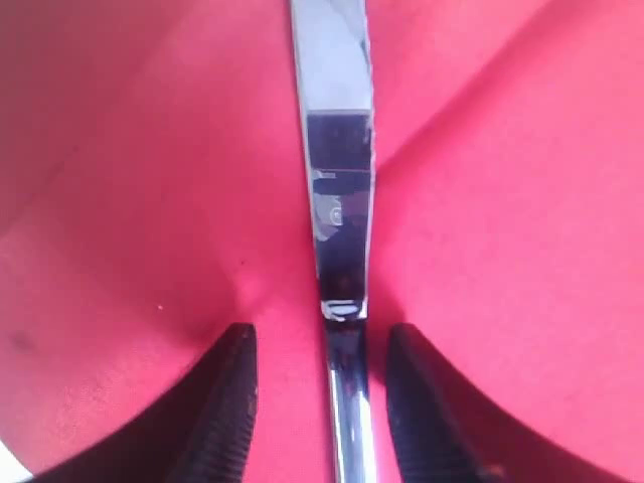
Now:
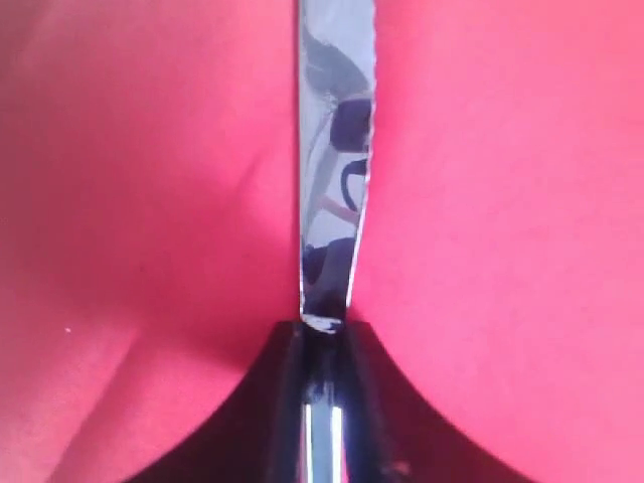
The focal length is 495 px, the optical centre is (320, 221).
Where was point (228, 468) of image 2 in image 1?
on the gripper
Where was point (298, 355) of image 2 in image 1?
on the gripper
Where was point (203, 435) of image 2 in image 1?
on the gripper
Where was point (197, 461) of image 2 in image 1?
on the gripper
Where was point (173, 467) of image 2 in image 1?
on the gripper
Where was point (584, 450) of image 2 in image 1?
out of view
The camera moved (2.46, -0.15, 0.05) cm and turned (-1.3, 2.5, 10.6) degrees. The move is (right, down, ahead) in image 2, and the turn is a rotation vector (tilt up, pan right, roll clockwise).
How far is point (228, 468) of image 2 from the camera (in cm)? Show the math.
Same point in image 1: it moves with the camera, so can't triangulate
Depth ≈ 6.3 cm
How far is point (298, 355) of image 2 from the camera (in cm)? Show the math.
Same point in image 1: it moves with the camera, so can't triangulate
Depth ≈ 9.9 cm
